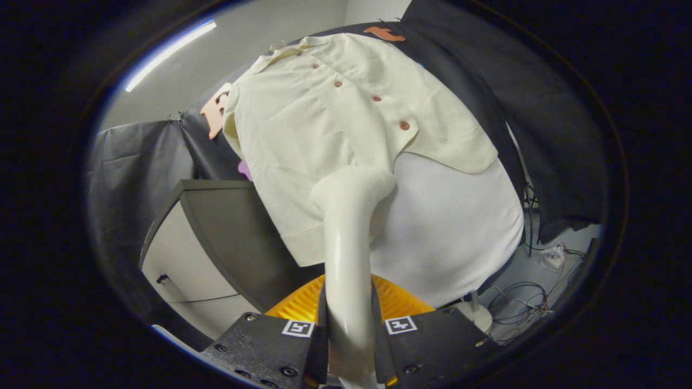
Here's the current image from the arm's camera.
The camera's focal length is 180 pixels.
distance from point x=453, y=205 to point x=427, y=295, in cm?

16.6 centimeters

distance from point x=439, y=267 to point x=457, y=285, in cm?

5.6 centimeters

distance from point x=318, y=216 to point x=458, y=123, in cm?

28.1 centimeters

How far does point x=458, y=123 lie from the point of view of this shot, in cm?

22.1 centimeters

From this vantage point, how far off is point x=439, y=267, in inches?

8.8 inches

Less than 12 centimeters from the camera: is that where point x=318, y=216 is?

nope

